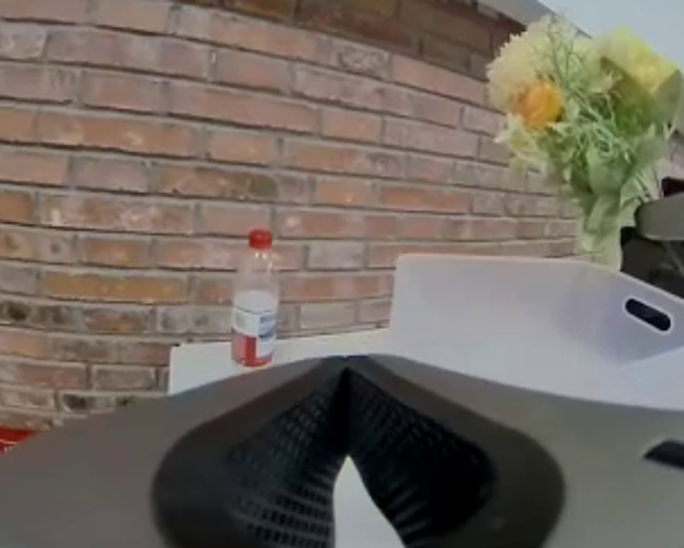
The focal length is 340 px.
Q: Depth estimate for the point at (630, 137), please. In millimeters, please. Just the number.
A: 166
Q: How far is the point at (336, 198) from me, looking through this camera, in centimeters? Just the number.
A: 56.2
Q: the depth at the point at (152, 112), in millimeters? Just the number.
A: 397
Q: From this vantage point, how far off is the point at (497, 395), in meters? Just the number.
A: 0.084
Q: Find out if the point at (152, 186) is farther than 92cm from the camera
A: no
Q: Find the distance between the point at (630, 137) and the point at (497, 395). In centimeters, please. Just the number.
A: 19.8
